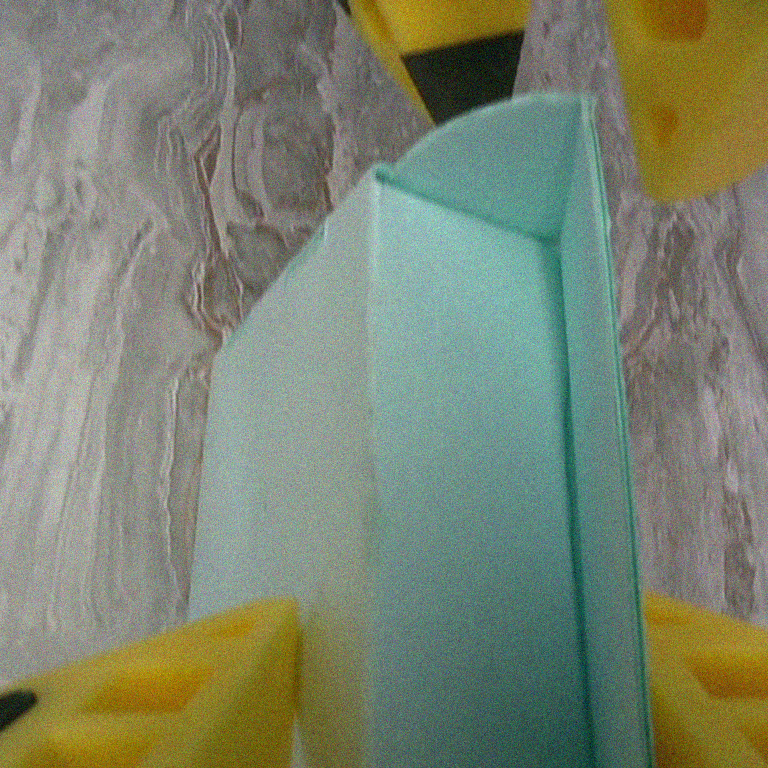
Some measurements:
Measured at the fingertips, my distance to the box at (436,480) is 3 centimeters.
